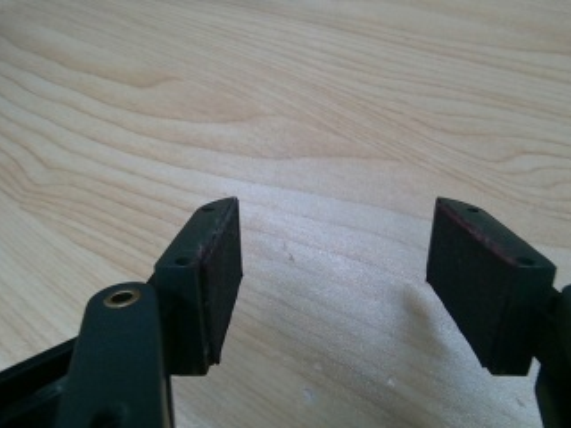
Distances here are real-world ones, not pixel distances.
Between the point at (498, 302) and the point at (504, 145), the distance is 0.099 meters.
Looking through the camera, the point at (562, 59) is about 0.167 meters away.
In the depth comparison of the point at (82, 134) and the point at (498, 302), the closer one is the point at (498, 302).
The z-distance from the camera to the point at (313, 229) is 0.139 meters.
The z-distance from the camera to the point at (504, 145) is 0.148 meters.
